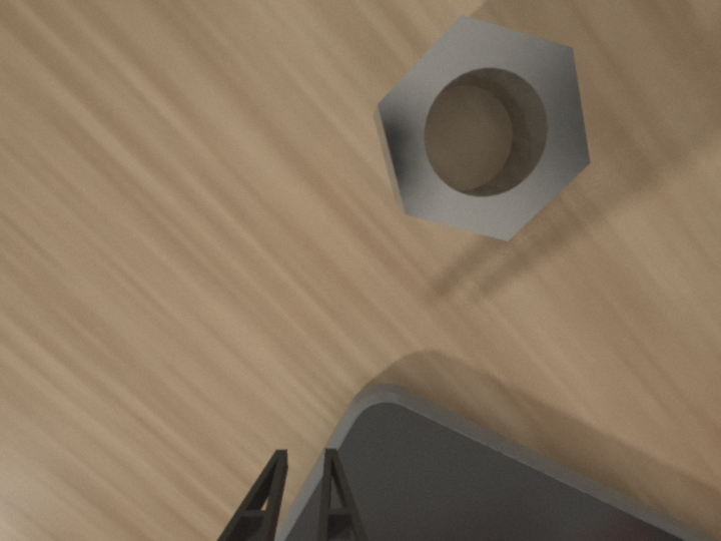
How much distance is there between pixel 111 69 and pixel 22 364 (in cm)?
8.0

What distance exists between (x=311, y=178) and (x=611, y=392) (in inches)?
3.94

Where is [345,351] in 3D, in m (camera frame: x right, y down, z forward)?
(-0.004, 0.022, 0.122)

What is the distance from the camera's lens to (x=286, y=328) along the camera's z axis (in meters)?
0.120

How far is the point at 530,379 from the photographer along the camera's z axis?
124 millimetres

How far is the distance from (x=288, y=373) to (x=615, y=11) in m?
0.118

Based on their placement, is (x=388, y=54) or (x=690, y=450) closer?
(x=388, y=54)

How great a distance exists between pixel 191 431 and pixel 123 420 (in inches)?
0.74

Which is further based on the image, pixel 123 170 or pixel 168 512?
pixel 168 512

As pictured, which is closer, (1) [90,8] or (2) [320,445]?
(1) [90,8]

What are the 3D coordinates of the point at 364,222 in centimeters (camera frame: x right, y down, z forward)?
(0.1, -1.2, 11.4)

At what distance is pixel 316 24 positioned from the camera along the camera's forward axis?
0.338 feet

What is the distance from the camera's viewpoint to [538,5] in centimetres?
10.3

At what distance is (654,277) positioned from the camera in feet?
0.388

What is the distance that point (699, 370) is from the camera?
12.5 cm

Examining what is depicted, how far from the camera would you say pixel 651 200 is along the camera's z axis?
0.114 metres

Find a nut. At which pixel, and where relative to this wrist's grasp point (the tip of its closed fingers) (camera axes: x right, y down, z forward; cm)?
(532, 111), offset (4.8, -7.5, -0.7)

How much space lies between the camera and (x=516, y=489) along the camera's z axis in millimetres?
123
